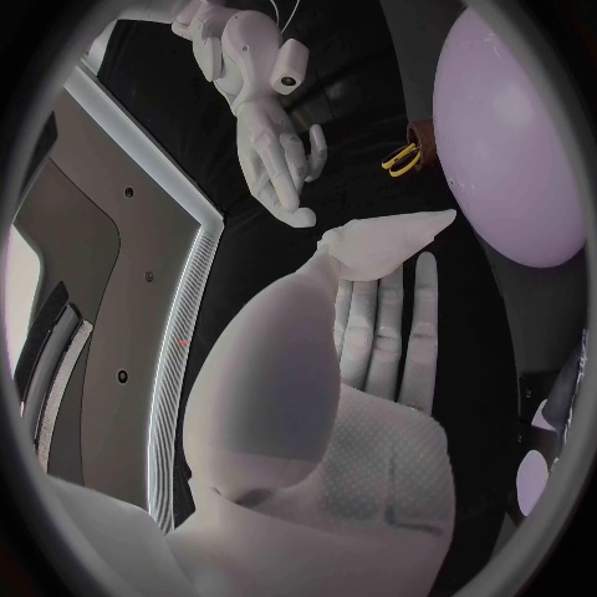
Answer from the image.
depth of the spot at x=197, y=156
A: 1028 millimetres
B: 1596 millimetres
A

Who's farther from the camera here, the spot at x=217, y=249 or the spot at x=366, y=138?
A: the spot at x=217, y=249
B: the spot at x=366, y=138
A

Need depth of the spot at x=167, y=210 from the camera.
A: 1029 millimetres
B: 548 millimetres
A

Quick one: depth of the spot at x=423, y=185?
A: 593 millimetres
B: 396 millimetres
A

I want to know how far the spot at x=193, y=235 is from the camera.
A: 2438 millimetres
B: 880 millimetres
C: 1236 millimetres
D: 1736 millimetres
C

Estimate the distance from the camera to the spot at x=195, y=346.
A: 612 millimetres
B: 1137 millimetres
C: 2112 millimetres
B

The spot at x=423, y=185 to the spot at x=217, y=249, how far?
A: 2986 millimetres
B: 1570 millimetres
B

